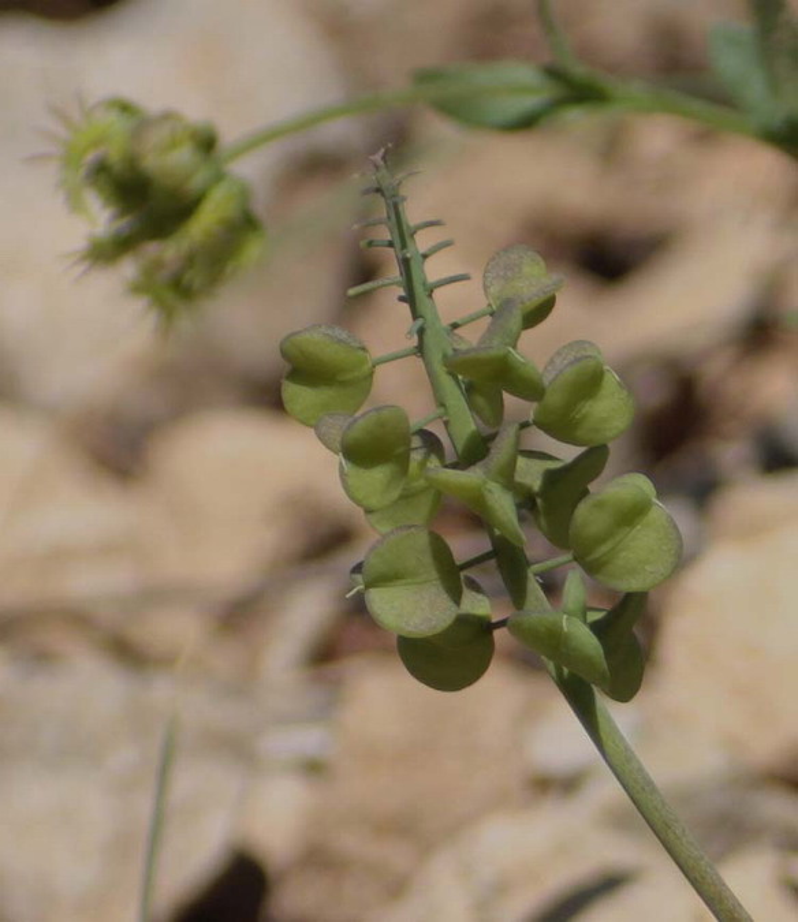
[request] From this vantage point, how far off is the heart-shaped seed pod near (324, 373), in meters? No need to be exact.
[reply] 0.13 m
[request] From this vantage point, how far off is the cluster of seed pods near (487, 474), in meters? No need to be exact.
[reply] 0.12 m
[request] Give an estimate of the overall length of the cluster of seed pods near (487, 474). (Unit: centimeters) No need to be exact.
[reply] 3 cm
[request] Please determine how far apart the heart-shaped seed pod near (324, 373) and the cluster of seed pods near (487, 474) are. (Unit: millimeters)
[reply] 12 mm
